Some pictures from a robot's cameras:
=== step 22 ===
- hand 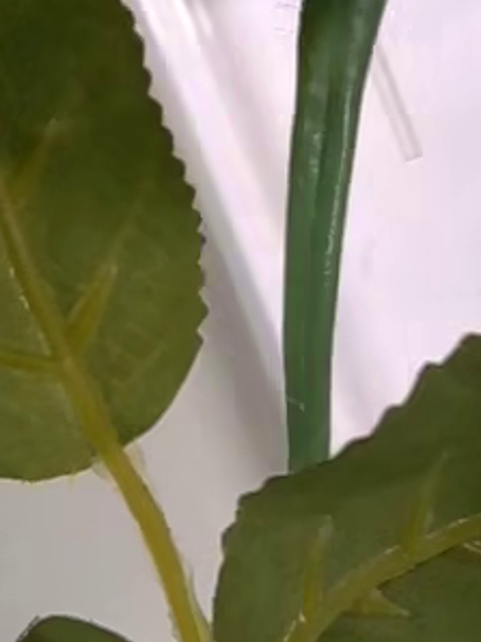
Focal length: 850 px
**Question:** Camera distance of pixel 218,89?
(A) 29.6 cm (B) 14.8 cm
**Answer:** (A)

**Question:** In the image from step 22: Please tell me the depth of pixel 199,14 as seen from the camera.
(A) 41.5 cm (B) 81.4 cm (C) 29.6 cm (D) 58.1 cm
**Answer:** (C)

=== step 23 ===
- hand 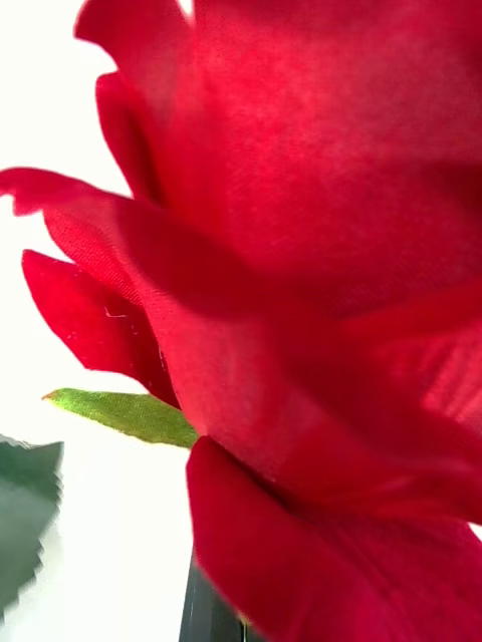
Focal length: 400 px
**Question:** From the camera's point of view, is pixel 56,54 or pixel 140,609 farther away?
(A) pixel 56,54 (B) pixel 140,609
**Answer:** (B)

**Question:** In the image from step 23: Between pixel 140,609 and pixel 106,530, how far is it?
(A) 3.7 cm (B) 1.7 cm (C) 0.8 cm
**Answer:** (A)

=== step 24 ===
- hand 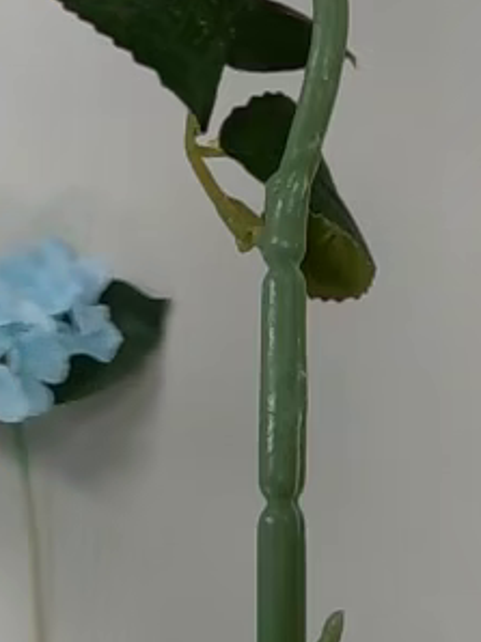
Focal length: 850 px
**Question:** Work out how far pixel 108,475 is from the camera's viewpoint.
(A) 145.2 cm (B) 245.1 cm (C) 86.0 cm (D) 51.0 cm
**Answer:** (D)

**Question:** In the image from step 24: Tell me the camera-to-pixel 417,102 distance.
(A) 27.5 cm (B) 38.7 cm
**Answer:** (B)

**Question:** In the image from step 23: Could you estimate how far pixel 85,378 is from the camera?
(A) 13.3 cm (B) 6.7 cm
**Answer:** (A)

